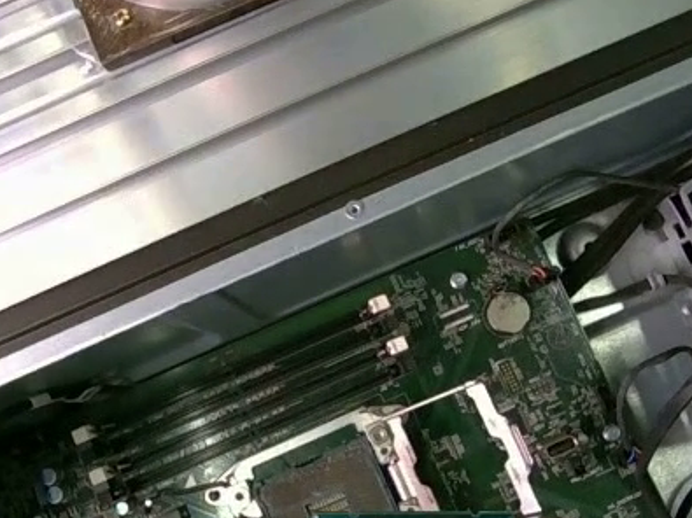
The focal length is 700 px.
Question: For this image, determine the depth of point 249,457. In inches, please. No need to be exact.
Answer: 13

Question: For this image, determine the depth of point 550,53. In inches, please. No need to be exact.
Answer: 15

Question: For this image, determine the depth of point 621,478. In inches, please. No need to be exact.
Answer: 12

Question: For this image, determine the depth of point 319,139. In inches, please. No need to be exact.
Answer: 15

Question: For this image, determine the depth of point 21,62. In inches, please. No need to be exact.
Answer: 16

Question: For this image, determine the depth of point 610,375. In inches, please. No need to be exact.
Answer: 13

